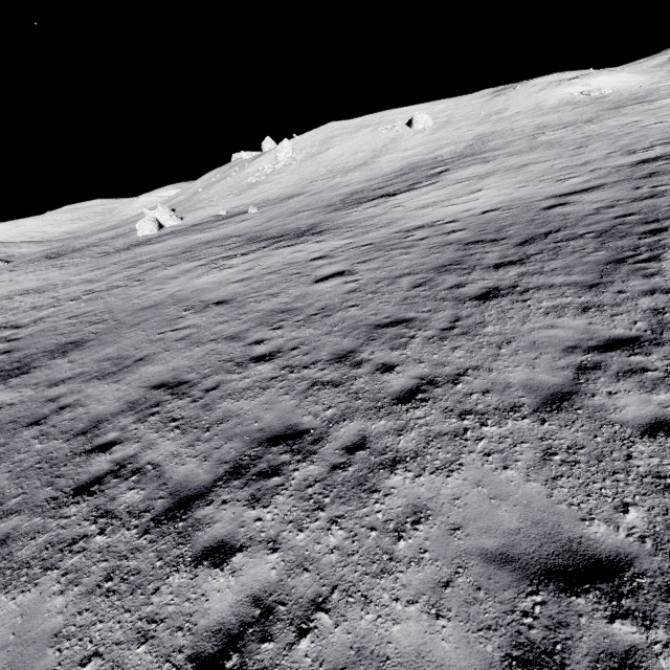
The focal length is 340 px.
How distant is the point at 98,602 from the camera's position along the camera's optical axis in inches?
158

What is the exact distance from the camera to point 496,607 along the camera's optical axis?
3.07m

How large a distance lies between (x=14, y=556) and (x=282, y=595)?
4.37m

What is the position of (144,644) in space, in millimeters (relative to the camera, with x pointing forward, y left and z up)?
(3500, 1985, -3232)

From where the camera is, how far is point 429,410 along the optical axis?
17.9 ft

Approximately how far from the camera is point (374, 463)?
15.8 ft

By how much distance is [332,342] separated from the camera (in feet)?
27.1

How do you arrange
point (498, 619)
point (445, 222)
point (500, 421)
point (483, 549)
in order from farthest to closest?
point (445, 222) → point (500, 421) → point (483, 549) → point (498, 619)

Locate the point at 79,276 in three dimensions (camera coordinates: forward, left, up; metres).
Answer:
(28.52, 21.79, 4.95)

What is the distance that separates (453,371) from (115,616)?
584cm

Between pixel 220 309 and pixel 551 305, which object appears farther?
pixel 220 309

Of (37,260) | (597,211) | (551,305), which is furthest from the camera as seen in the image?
(37,260)

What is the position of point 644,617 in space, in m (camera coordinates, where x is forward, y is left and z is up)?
(2.78, -2.57, -2.34)

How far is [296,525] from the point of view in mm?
4258

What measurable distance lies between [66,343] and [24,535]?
10.8 m

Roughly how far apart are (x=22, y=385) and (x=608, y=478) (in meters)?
14.9

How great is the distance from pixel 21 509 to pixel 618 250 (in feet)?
46.8

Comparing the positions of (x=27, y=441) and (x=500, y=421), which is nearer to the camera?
(x=500, y=421)

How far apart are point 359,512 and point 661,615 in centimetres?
279

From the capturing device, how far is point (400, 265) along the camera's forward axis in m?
12.1

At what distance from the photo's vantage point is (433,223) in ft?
52.6

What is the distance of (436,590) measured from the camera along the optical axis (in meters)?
3.29

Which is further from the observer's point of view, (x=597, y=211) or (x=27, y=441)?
(x=597, y=211)
